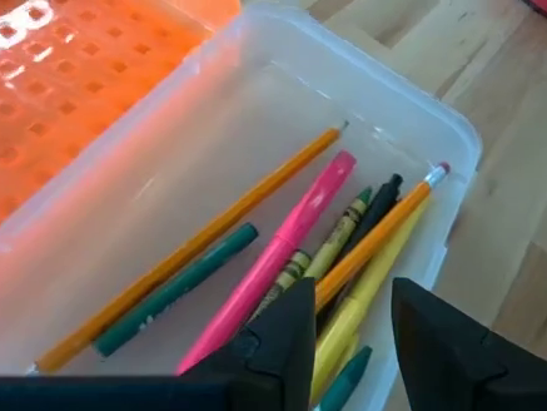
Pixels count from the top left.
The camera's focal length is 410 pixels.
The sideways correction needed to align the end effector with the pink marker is 2 inches to the left.
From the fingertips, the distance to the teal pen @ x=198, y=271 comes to 3 inches.
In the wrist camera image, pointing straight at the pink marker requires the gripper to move down.
